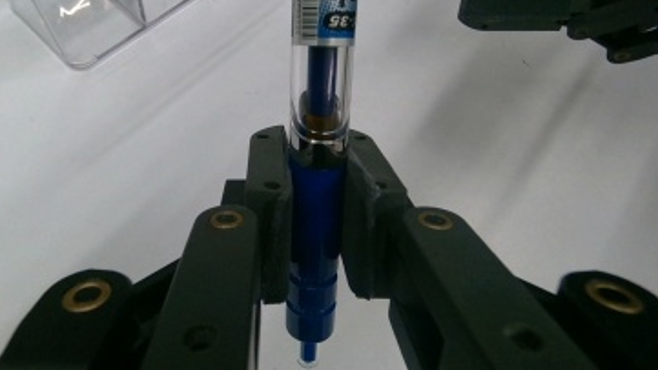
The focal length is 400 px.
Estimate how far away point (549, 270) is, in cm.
19.9
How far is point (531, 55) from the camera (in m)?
0.25
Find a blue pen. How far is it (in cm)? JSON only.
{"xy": [316, 288], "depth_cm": 10.1}
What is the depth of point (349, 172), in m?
0.10
